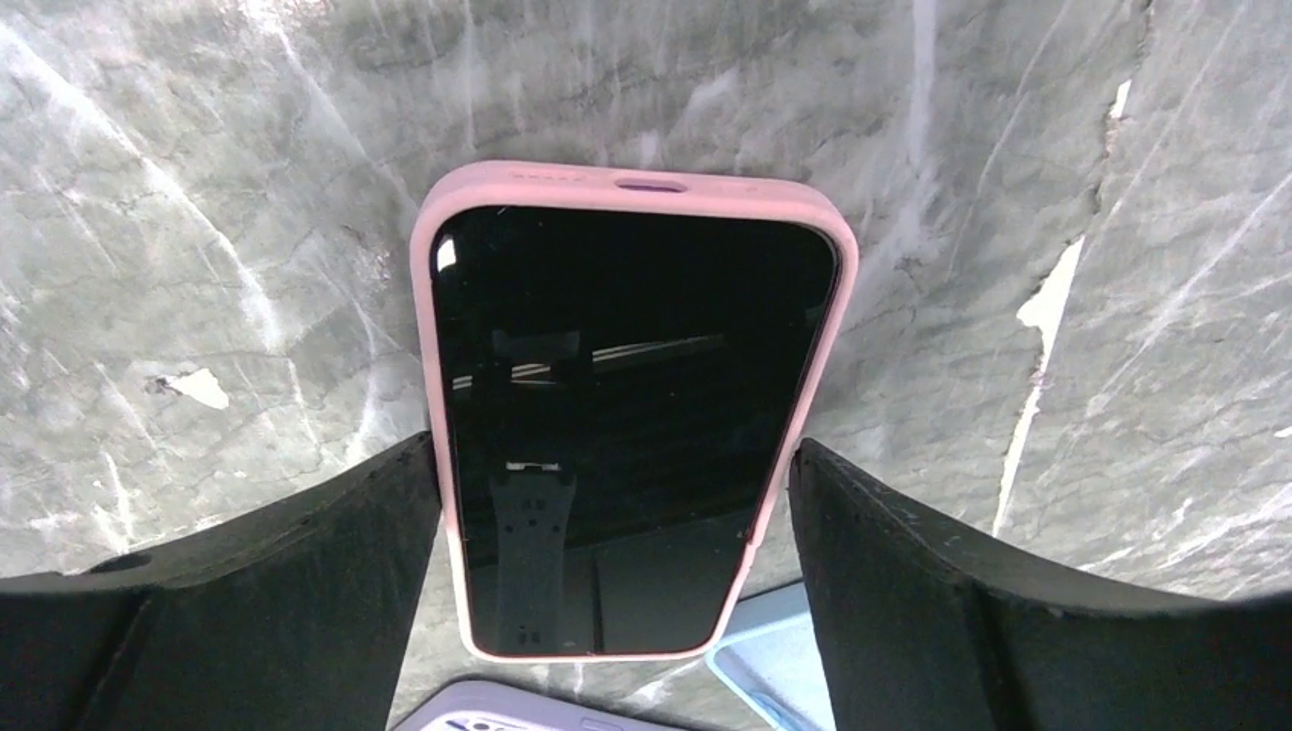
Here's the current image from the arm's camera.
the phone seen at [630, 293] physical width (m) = 0.075
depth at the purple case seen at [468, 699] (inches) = 8.8
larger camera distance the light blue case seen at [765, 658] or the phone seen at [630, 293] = light blue case
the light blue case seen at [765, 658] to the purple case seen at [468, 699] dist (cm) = 10.3
